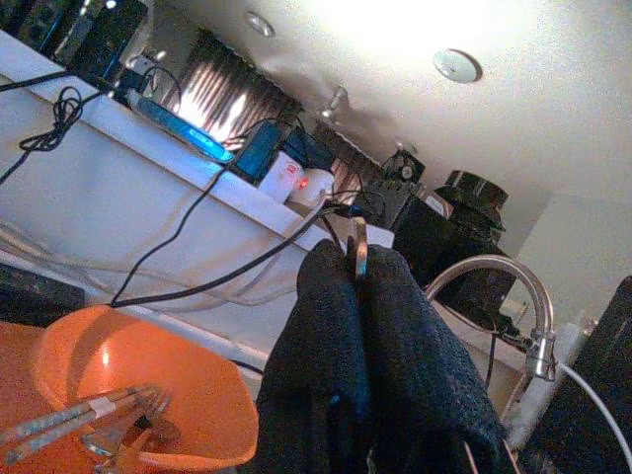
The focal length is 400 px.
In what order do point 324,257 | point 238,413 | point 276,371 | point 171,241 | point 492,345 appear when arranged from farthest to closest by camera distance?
point 492,345, point 171,241, point 238,413, point 324,257, point 276,371

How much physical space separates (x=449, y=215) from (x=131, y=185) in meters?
0.582

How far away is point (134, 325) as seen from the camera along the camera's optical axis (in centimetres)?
40.4

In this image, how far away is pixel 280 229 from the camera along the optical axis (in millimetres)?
523

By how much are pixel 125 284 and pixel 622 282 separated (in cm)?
74.4

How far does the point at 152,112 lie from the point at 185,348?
9.74 inches

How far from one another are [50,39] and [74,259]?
9.46 inches

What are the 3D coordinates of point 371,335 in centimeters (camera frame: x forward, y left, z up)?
(7.0, -1.0, -1.7)

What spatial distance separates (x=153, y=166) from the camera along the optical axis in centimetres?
47.0

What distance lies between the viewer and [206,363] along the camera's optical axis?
0.419 meters

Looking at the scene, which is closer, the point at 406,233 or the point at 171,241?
the point at 171,241

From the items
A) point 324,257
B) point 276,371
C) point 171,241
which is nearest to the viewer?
point 276,371

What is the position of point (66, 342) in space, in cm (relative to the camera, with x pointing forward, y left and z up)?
(33.1, 20.8, -8.5)

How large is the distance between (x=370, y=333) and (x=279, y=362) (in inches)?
0.67

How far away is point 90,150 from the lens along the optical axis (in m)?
0.442

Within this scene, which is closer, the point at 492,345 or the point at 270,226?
the point at 270,226

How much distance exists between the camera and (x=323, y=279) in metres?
0.074

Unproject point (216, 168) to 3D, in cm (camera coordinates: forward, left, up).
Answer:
(47.3, 11.8, 8.5)

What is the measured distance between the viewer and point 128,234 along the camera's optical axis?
1.557 feet

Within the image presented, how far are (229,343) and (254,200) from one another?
0.206 metres

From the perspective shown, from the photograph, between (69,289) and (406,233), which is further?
(406,233)

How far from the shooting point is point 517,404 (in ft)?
2.336

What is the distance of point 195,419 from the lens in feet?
1.262
